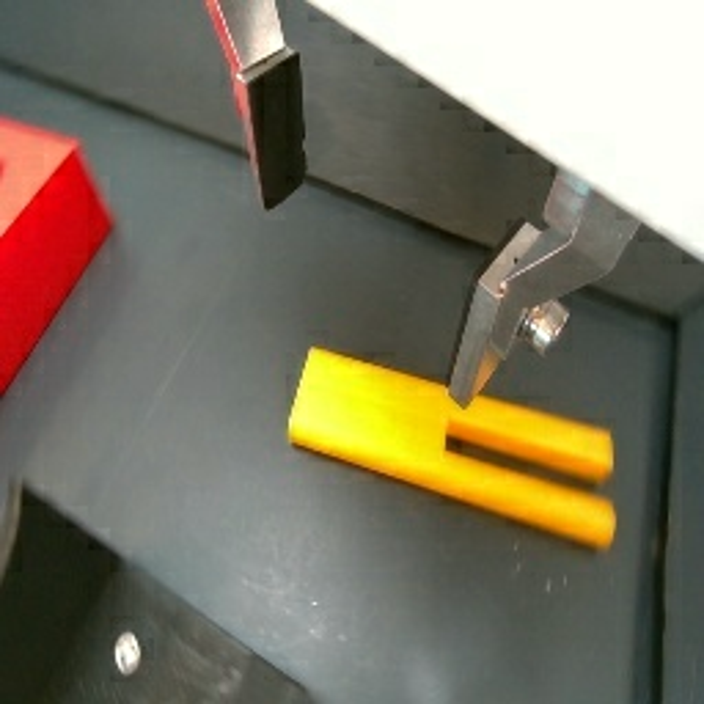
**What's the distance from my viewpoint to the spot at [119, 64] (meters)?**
~0.345 metres.

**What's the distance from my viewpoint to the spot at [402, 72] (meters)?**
~0.263 metres.

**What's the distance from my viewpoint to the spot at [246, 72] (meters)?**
~0.126 metres.

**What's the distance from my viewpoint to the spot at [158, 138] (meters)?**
~0.337 metres.

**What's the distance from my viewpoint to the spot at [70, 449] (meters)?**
~0.226 metres.

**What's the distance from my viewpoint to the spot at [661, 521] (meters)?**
~0.197 metres.

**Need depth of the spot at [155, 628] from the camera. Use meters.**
~0.181 metres.

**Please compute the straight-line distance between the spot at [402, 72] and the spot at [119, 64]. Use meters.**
~0.238 metres.

